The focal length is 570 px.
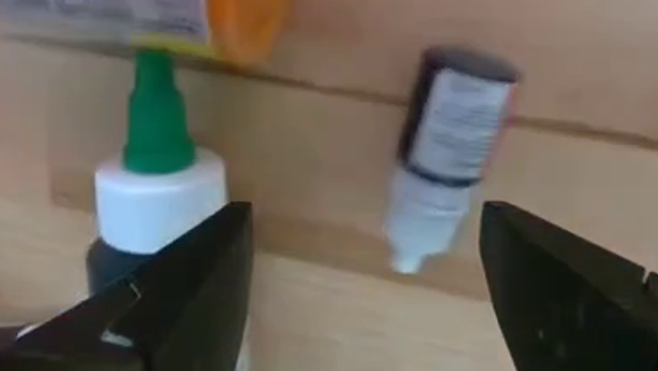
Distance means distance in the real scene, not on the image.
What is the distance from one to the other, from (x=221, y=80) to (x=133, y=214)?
0.037 m

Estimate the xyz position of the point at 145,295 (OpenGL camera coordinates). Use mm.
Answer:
(-22, -13, -70)

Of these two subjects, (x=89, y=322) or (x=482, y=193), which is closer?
(x=89, y=322)

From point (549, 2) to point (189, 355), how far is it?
3.59 inches

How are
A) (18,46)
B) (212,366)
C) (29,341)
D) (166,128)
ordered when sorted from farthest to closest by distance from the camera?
(18,46) > (166,128) > (212,366) > (29,341)

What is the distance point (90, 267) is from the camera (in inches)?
4.98

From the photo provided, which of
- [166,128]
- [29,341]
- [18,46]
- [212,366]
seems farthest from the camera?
[18,46]

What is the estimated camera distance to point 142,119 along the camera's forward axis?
118mm

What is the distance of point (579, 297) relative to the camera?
7.6cm

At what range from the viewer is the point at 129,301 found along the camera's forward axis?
0.069 meters

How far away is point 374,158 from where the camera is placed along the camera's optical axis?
132mm

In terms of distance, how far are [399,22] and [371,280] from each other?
0.207 ft

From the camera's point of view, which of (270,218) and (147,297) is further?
(270,218)

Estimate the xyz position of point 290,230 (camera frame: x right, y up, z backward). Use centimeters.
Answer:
(-1.0, -1.1, -14.5)

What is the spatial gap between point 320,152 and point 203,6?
51mm

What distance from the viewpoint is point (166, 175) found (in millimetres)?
120

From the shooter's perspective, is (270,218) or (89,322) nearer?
(89,322)

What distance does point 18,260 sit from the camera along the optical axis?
17.1 cm

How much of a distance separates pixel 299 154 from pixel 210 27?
48 millimetres

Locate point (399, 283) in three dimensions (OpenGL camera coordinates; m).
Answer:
(0.017, -0.024, -0.143)

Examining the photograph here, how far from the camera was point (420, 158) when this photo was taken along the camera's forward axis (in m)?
0.116

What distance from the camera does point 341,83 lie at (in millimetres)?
127

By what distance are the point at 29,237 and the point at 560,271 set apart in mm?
146
